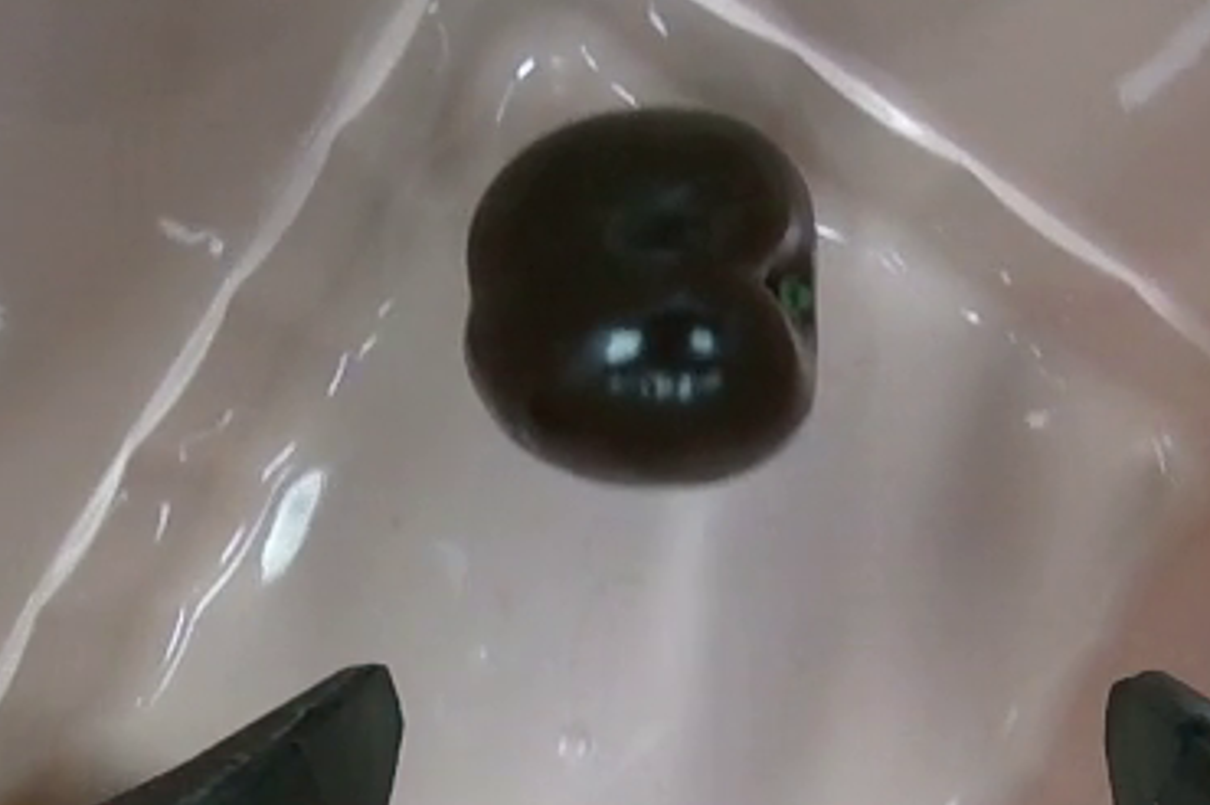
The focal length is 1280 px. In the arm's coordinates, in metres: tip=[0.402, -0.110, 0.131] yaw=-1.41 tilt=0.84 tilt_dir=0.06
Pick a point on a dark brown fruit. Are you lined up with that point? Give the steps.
Dark brown fruit: at (645, 243)
Where the gripper would land if it went straight down: (701, 619)
Gap right in the picture ≈ -0.012 m
Gap up in the picture ≈ 0.064 m
Picture right, in the arm's axes = (cos(yaw), sin(yaw)) = (cos(-1.41), sin(-1.41)) = (0.160, -0.987)
Picture up, in the arm's axes = (-sin(yaw), cos(yaw)) = (0.987, 0.160)
Move = gap right × picture right + gap up × picture up = -0.012 × (0.160, -0.987) + 0.064 × (0.987, 0.160) = (0.061, 0.022) m
New position = tip + move = (0.402, -0.110) + (0.061, 0.022) = (0.463, -0.088) m
Length of the move = √(0.061² + 0.022²) = 0.065 m
Lined up (within 0.02 m)? 0.065 ≥ 0.02, so no
